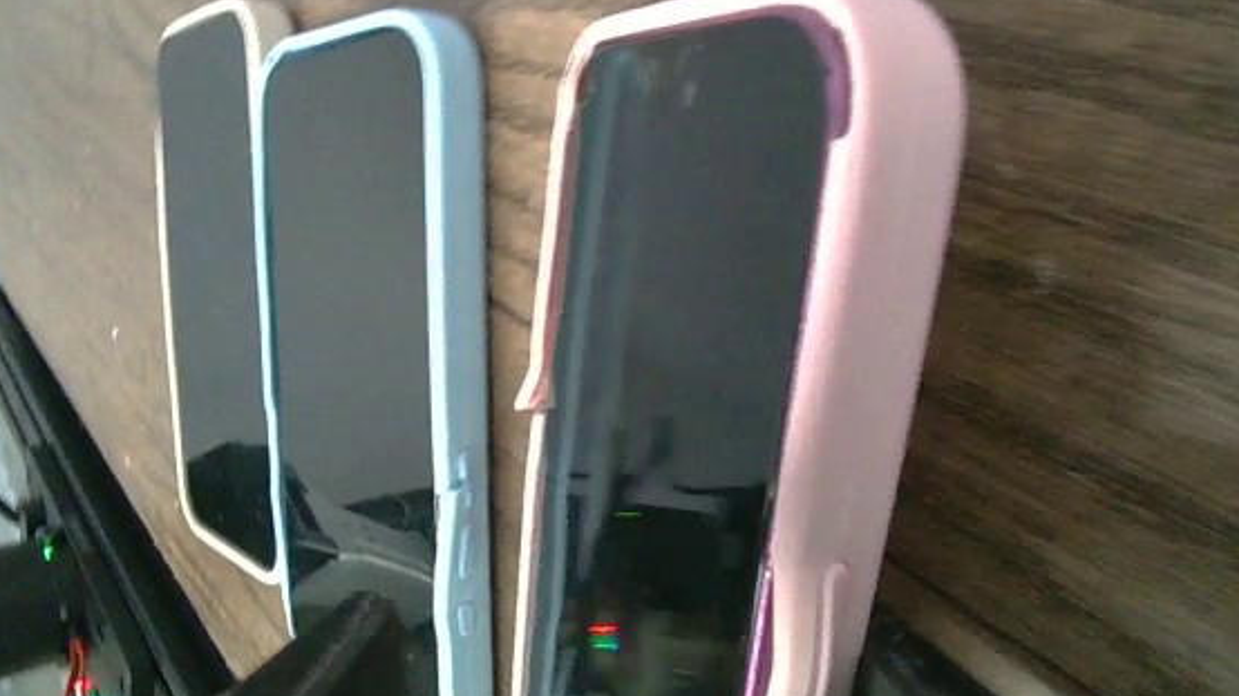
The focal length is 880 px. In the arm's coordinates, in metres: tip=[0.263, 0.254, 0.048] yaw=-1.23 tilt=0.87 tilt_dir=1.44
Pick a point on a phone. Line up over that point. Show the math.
Phone: pixel (759, 135)
Going straight down, the gripper lands at: (726, 599)
Error right in the image ≈ 0.009 m
Error up in the image ≈ 0.055 m
Image right, in the arm's axes = (cos(yaw), sin(yaw)) = (cos(-1.23), sin(-1.23)) = (0.334, -0.942)
Image up, in the arm's axes = (-sin(yaw), cos(yaw)) = (0.942, 0.334)
Move = error right · image right + error up · image up = 0.009 · (0.334, -0.942) + 0.055 · (0.942, 0.334) = (0.055, 0.010) m
Goal = tip + move = (0.263, 0.254) + (0.055, 0.010) = (0.318, 0.264) m
Length of the move = √(0.055² + 0.010²) = 0.056 m
Already lined up (within 0.02 m)? 0.056 ≥ 0.02, so no
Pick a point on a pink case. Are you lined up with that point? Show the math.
Pink case: pixel (893, 168)
Going straight down, the gripper lands at: (726, 599)
Error right in the image ≈ 0.028 m
Error up in the image ≈ 0.049 m
Image right, in the arm's axes = (cos(yaw), sin(yaw)) = (cos(-1.23), sin(-1.23)) = (0.334, -0.942)
Image up, in the arm's axes = (-sin(yaw), cos(yaw)) = (0.942, 0.334)
Move = error right · image right + error up · image up = 0.028 · (0.334, -0.942) + 0.049 · (0.942, 0.334) = (0.056, -0.010) m
Goal = tip + move = (0.263, 0.254) + (0.056, -0.010) = (0.319, 0.244) m
Length of the move = √(0.056² + (-0.010)²) = 0.057 m
Lined up (within 0.02 m)? 0.057 ≥ 0.02, so no
